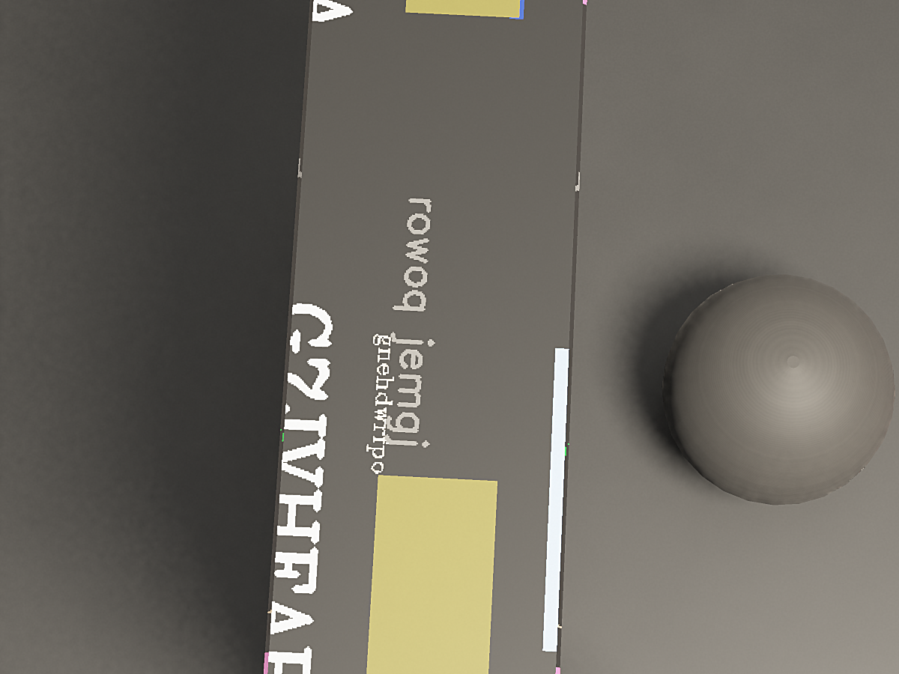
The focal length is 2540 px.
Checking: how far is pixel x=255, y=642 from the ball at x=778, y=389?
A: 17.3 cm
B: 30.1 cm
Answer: A
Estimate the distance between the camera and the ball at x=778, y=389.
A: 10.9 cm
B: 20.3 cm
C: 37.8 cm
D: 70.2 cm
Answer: D
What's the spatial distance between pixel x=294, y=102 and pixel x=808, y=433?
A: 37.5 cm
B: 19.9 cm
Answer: B
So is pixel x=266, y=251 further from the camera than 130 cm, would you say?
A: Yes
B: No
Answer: B
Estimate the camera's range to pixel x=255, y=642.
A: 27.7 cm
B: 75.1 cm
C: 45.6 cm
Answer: B
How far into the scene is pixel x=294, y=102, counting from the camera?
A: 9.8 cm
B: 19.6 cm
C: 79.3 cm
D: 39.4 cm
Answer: C
